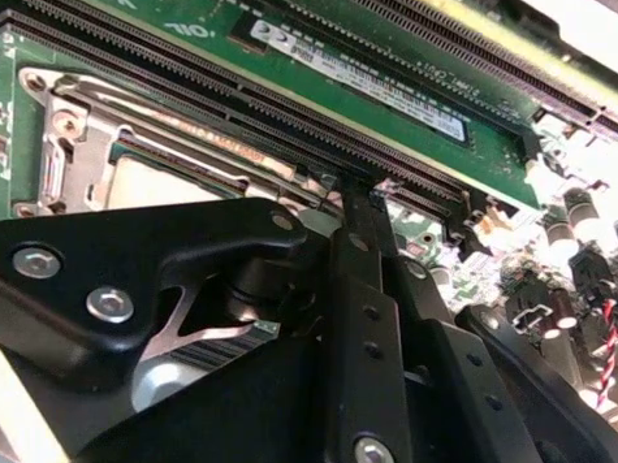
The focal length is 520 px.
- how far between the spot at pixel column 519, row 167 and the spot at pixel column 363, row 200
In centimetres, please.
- The spot at pixel column 363, row 200 lies at a distance from the spot at pixel column 519, row 167 of about 4.0 centimetres.
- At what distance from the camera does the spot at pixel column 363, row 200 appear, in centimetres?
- The distance between the lens and the spot at pixel column 363, row 200 is 14.0 centimetres.
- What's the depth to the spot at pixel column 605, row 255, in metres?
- From where the picture was taken, the spot at pixel column 605, row 255 is about 0.162 metres away.
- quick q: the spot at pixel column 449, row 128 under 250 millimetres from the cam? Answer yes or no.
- yes
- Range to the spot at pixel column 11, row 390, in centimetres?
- Measured from the camera, the spot at pixel column 11, row 390 is 6.9 centimetres away.
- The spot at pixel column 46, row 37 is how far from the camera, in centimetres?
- Relative to the camera, the spot at pixel column 46, row 37 sits at a depth of 13.2 centimetres.
